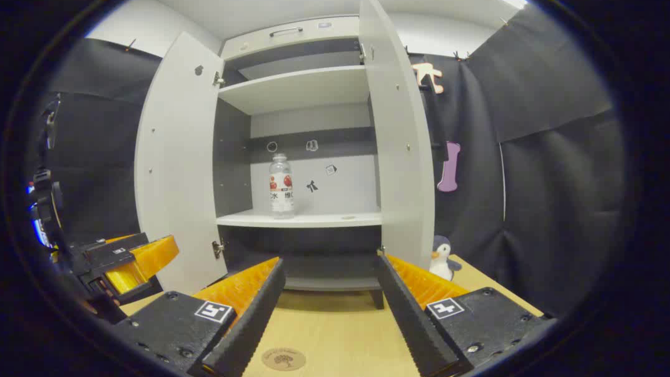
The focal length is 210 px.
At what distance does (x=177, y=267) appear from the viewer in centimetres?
33.9

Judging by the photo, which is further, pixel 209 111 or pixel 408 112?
pixel 209 111

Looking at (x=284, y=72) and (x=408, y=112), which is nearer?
(x=408, y=112)

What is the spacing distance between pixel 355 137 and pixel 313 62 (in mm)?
379

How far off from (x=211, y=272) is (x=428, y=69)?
1545mm

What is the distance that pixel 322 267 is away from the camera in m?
0.670

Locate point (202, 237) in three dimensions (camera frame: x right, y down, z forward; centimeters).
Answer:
(-36.9, 16.0, 46.0)

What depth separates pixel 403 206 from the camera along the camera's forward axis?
297mm

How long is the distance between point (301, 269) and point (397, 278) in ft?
2.049

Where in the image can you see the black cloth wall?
(549,189)

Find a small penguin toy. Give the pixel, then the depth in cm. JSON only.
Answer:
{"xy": [440, 257], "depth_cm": 57.3}

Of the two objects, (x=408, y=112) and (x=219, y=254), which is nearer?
(x=408, y=112)

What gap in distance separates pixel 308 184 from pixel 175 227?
0.538 metres

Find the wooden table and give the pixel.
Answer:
(324, 339)

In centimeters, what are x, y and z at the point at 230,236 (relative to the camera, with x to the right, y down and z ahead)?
(-35.7, 19.2, 60.9)

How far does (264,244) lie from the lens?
0.858 meters

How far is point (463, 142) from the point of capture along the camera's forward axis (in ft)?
3.043

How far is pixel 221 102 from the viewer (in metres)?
0.535

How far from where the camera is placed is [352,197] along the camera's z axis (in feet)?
2.607

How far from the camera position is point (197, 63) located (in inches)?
14.03
